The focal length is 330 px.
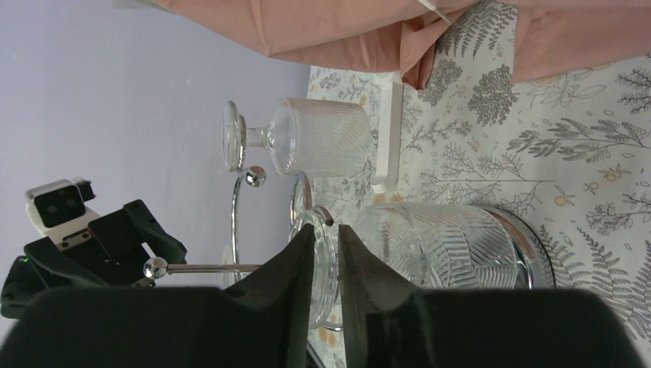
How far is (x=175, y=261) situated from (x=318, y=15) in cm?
29.7

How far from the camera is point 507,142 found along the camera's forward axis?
331 millimetres

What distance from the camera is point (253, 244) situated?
2.828ft

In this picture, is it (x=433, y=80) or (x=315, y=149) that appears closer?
(x=315, y=149)

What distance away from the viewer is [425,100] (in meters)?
0.442

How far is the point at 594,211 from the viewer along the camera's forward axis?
259mm

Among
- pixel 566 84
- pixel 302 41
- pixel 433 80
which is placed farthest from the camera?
pixel 433 80

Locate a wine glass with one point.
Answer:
[445,245]

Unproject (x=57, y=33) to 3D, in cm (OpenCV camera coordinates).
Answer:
(-53.0, -30.3, 64.2)

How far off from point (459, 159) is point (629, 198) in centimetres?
16.5

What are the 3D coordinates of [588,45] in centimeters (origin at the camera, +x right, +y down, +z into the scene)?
(20.4, -11.2, 25.7)

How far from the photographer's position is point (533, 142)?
0.307m

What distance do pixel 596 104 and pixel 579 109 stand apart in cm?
1.2

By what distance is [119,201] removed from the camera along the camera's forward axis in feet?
2.380

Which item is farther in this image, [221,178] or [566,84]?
[221,178]

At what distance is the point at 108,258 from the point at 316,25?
33.8cm

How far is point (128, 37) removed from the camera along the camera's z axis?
2.267ft

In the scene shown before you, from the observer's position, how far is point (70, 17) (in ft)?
2.122
